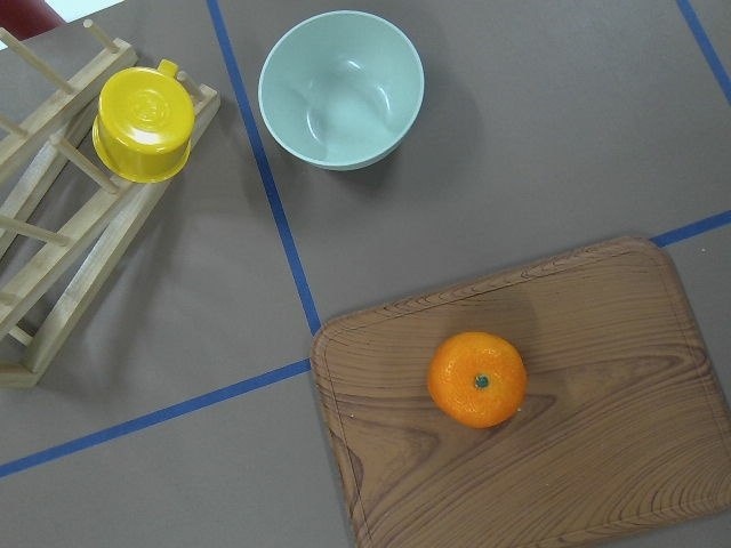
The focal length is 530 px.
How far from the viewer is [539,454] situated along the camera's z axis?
1.320ft

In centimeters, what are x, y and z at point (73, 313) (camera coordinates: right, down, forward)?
(-25.4, 3.1, 46.1)

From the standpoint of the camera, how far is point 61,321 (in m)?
0.460

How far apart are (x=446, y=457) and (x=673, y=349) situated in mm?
193

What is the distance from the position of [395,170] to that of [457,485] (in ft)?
0.870

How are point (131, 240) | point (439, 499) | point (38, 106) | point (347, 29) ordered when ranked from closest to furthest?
point (439, 499) → point (347, 29) → point (131, 240) → point (38, 106)

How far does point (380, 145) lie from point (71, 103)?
0.276 metres

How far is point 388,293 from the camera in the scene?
0.451 metres

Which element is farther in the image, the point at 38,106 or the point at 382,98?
the point at 38,106

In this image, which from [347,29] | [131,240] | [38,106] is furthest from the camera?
[38,106]

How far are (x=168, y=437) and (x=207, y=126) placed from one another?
0.278 m

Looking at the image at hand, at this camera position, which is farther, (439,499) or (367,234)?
(367,234)

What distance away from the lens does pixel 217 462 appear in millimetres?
439

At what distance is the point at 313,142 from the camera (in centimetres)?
46.6

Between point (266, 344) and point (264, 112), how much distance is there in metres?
0.191

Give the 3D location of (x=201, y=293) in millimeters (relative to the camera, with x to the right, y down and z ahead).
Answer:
(-145, 15, 468)

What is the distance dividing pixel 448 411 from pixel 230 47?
38.8 centimetres

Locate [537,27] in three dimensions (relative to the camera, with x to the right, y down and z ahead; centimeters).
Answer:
(15.5, -22.6, 48.0)

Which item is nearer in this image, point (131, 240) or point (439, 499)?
point (439, 499)

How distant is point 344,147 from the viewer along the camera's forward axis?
0.468m

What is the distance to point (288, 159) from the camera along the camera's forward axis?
48.0cm

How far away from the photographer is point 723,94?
0.453 metres

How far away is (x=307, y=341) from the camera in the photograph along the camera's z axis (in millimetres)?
451
